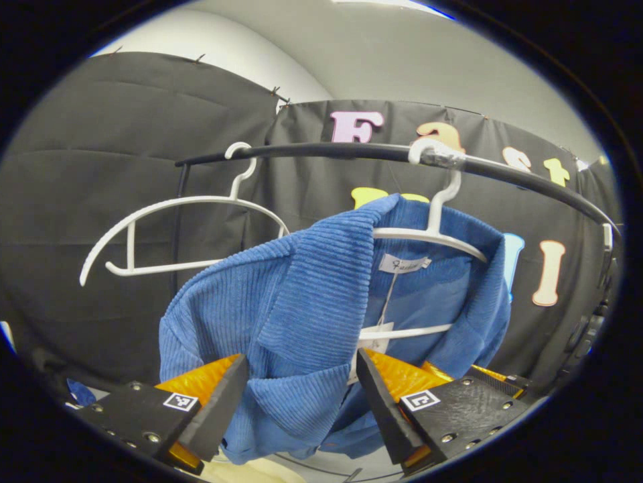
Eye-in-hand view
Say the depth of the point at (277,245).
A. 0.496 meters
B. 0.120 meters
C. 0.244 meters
B.
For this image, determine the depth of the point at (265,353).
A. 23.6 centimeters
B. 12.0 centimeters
B.
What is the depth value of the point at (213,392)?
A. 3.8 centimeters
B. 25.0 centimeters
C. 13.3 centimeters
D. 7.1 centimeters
D.
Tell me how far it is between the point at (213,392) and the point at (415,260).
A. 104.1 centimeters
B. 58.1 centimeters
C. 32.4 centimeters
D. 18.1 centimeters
D.
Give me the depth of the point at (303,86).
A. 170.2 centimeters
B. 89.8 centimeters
A.
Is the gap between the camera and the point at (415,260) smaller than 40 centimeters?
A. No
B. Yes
B.
